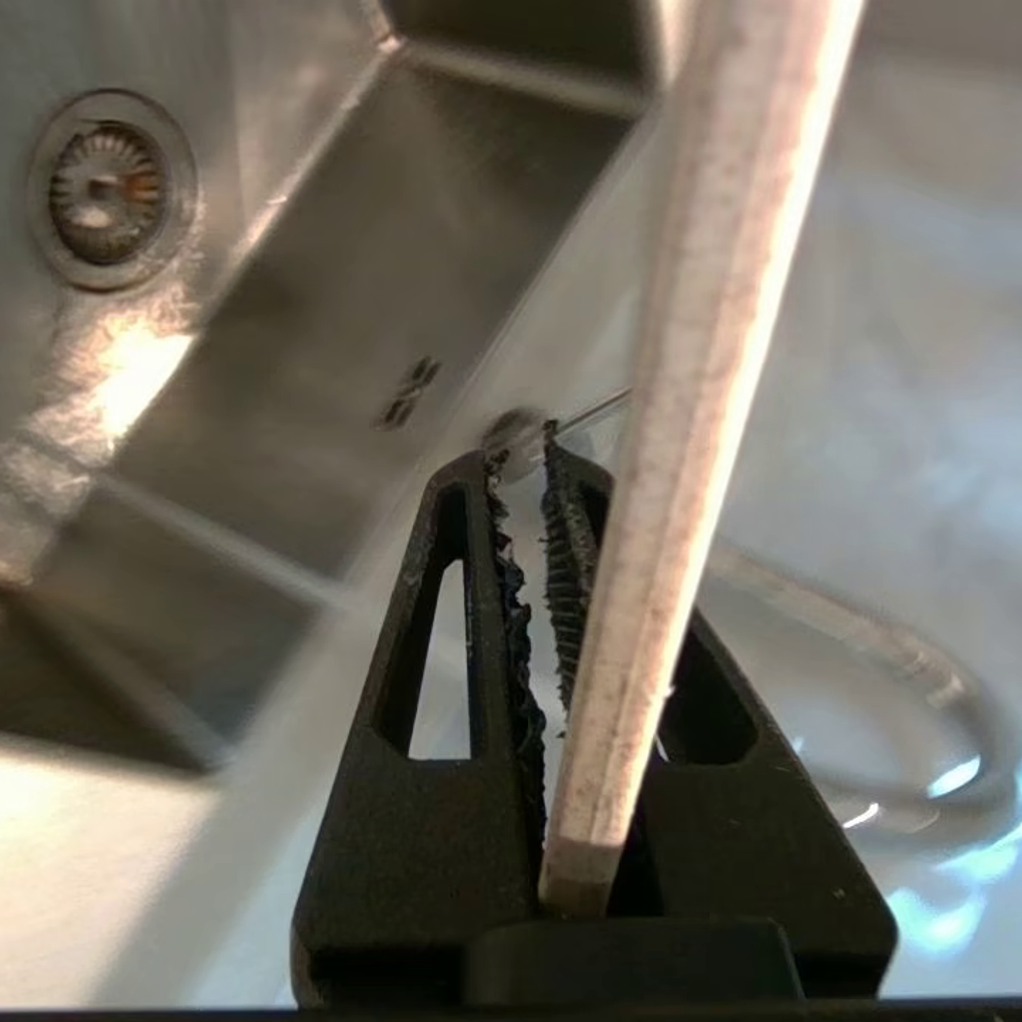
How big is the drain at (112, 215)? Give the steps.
Real size ≈ 11.2 cm
Edge pixels: (112, 91), (112, 288)
Size in the image = 288 - 91 = 197 px
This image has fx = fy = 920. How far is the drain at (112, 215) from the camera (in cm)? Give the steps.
Depth = focal length * real size / size in the image = 920 * 11.2 / 197 = 52.3 cm
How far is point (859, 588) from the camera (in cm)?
54.6
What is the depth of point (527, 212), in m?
0.592
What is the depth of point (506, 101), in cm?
62.4
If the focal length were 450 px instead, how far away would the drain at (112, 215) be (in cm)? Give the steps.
Depth = focal length * real size / size in the image = 450 * 11.2 / 197 = 25.6 cm
